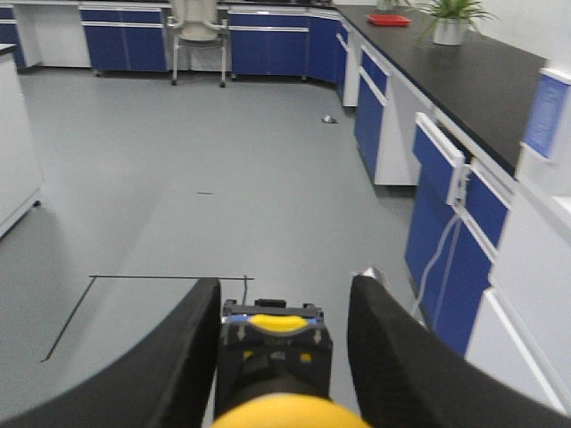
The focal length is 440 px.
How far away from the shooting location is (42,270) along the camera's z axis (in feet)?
5.89

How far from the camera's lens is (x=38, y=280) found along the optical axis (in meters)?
1.75

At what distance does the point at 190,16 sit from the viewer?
418.2 cm

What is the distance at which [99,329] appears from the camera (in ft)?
5.00

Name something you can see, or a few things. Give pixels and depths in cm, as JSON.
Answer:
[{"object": "yellow-capped switch", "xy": [276, 369], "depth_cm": 10.4}]

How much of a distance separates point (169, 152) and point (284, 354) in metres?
2.93

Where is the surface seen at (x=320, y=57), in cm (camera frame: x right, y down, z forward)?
(35.5, -142.7, 443.5)

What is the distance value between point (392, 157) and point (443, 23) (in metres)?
0.71

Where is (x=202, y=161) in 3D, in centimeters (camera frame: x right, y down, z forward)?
(-52.6, -24.2, 280.0)

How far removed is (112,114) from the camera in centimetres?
358.0

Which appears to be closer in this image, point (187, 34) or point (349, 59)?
point (349, 59)

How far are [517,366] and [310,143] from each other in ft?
8.43

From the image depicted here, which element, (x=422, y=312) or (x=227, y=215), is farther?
(x=227, y=215)

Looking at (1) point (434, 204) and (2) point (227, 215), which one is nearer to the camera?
(1) point (434, 204)

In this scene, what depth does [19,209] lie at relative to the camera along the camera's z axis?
2090 millimetres

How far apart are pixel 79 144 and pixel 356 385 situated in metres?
3.24

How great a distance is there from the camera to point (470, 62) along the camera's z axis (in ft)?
6.12

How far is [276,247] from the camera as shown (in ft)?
6.50
